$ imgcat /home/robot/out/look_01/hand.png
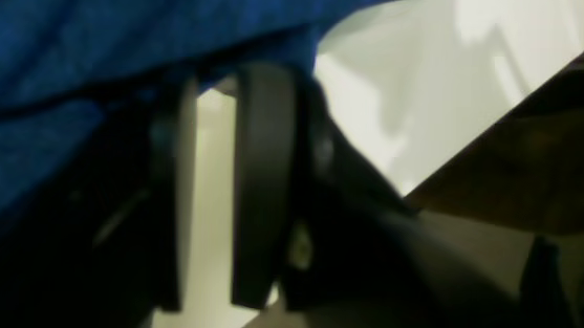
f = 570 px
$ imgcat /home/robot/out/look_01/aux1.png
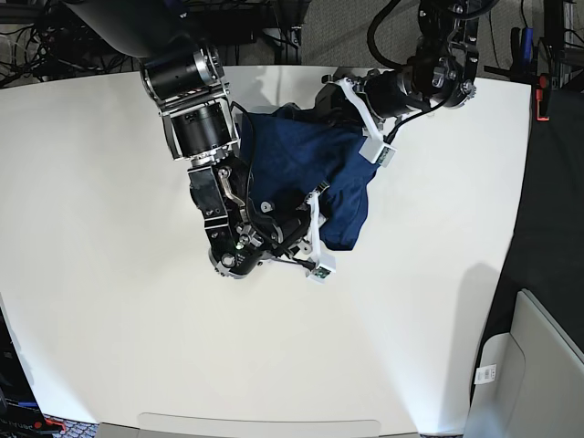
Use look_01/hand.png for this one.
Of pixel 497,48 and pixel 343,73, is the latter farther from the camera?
No.
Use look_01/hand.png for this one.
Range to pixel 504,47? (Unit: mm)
Approx. 237 mm.
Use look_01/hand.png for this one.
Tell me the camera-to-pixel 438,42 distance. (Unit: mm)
Approx. 209 mm.
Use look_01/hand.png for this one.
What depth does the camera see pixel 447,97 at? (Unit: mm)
Approx. 216 mm.
